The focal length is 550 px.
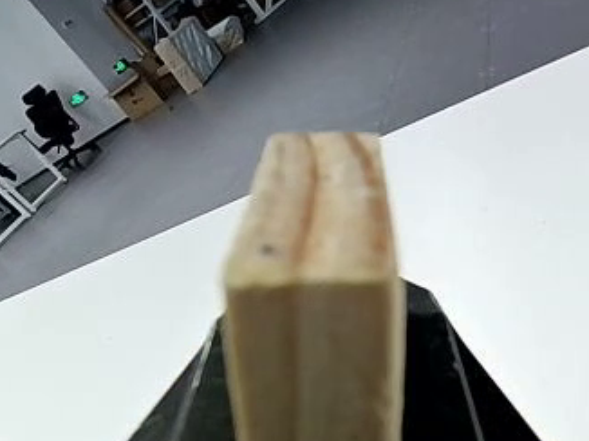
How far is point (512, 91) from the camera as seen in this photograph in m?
0.325

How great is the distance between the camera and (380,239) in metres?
0.058

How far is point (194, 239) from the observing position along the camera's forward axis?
1.489 ft

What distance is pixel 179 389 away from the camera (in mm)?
69
